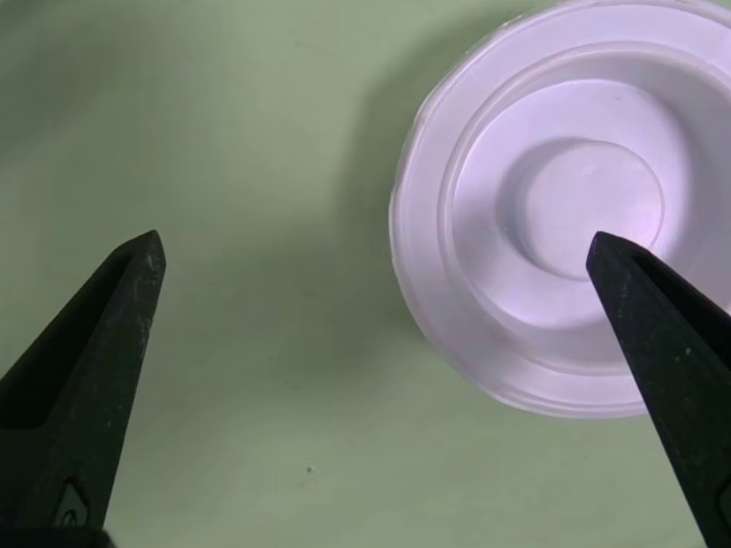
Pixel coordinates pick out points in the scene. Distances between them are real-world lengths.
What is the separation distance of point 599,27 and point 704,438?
0.097 m

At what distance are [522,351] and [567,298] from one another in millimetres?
21

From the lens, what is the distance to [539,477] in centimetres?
19.0

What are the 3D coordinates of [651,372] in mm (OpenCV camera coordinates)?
(49, 17, 101)

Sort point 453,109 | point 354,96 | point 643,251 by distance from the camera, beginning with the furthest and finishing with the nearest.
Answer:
point 354,96
point 453,109
point 643,251

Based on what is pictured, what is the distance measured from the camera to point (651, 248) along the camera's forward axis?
0.504 feet

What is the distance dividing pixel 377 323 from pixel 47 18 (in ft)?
0.469

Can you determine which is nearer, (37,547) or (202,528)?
(37,547)

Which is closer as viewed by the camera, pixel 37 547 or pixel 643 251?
pixel 37 547

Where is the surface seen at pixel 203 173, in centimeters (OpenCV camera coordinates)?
(-5.2, -3.2, 18.0)

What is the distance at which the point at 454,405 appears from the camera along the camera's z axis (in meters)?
0.187

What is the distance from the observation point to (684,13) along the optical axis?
0.133 meters

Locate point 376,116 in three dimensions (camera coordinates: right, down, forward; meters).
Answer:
(0.003, -0.048, 0.173)

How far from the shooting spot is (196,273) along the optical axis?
18.5cm

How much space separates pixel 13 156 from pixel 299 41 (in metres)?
0.102

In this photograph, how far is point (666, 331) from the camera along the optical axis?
0.095 meters

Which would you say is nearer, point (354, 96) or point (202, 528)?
point (354, 96)

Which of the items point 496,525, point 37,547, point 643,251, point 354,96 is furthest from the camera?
point 496,525

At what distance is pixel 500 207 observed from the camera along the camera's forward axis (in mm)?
157

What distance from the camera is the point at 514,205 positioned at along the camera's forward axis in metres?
0.157

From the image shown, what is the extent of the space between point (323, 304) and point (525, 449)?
0.081 meters

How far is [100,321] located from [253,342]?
9.9cm

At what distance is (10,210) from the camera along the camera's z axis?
0.608 feet
